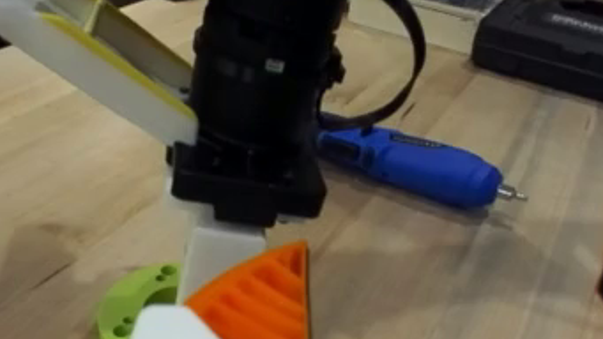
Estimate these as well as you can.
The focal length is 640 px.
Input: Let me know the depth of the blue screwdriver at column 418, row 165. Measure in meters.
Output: It's 0.531 meters away.
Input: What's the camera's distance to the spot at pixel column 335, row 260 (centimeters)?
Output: Close to 45.9 centimeters.
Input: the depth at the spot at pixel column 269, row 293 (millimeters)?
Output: I'd say 142 millimeters.
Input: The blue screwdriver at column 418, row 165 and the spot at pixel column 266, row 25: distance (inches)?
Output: Approximately 11.5 inches.
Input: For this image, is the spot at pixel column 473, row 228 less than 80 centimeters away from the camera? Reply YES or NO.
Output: YES
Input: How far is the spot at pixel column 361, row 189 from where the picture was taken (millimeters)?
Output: About 548 millimeters from the camera.
